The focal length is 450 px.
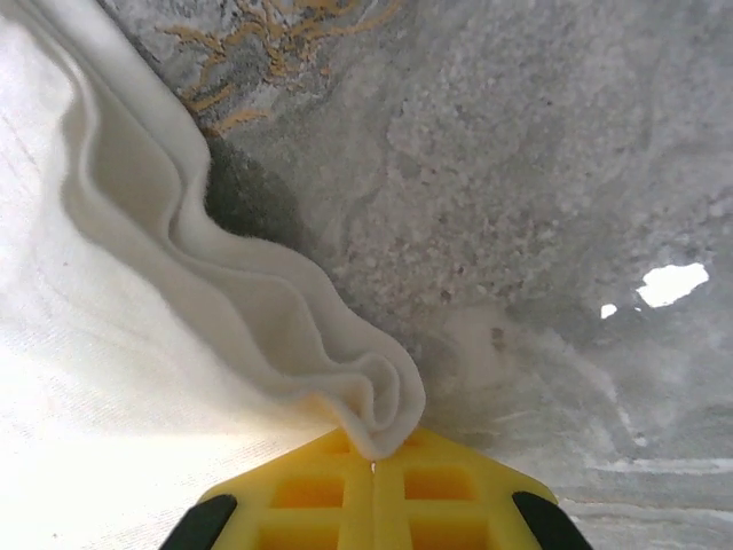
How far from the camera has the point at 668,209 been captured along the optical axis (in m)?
0.068

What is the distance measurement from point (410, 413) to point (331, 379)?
0.017 m

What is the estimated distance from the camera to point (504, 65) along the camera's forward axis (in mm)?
66

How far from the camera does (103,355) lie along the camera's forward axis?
0.091 metres

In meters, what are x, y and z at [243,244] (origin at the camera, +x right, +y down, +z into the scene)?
(-0.022, -0.005, 0.079)

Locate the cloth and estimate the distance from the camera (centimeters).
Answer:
[138, 378], 9.0 centimeters

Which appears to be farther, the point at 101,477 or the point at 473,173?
the point at 101,477

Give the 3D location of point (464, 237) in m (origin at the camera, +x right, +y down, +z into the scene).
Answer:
(0.016, -0.006, 0.076)

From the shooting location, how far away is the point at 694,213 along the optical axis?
6.8 centimetres

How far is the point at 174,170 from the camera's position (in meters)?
0.078

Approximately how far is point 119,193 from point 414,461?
0.224 ft

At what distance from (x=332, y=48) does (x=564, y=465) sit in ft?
0.291

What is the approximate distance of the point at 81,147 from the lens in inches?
2.99

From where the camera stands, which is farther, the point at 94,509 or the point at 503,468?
the point at 94,509

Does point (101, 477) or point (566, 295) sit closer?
point (566, 295)

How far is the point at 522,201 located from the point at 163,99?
0.063 m

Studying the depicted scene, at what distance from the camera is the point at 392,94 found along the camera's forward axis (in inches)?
2.76

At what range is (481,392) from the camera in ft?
0.286
